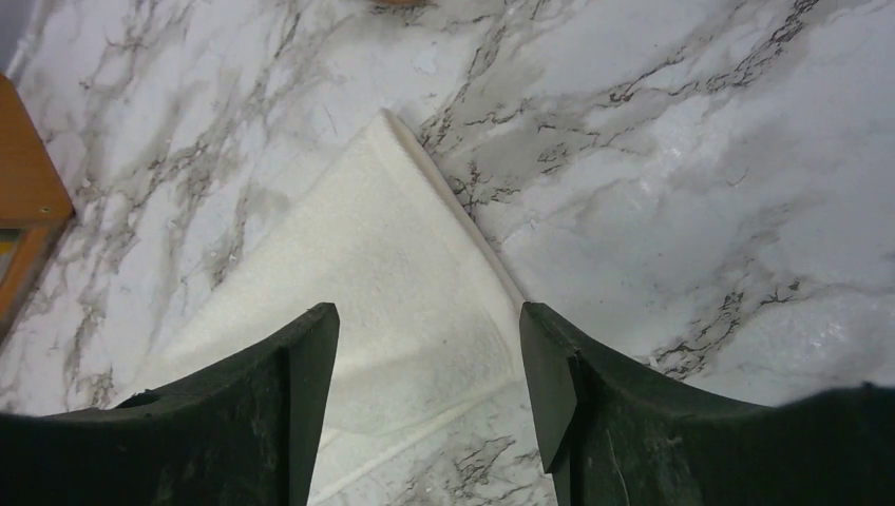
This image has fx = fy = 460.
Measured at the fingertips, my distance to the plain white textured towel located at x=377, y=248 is 103 millimetres.
